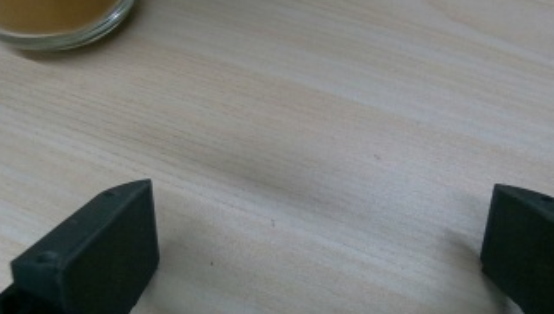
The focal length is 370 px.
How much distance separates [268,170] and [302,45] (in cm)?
7.0

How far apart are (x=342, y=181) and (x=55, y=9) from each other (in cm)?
13.9

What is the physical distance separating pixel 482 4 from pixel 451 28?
2.8cm

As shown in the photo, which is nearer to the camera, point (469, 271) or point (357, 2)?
point (469, 271)

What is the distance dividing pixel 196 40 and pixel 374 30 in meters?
0.087

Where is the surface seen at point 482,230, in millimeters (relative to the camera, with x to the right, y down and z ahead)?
(73, 26, 130)

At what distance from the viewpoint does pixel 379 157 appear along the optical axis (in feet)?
0.484

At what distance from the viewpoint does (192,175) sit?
0.474ft

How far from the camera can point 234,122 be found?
157 mm

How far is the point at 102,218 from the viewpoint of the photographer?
72mm

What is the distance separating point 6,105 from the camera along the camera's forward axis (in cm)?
16.4

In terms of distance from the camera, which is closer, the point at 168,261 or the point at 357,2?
the point at 168,261

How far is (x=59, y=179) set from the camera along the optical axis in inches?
5.70

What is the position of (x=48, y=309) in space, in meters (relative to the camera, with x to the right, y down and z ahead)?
(-0.037, 0.025, 0.060)

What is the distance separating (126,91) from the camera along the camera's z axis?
0.167m

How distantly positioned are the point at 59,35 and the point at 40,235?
91 mm

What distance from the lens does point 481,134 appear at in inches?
5.98

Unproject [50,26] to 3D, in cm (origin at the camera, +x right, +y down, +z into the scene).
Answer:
(-9.8, -5.7, 16.6)

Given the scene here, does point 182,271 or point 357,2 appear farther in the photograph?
point 357,2

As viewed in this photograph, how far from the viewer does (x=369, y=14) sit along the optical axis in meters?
0.192

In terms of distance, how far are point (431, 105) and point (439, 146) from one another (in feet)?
0.069
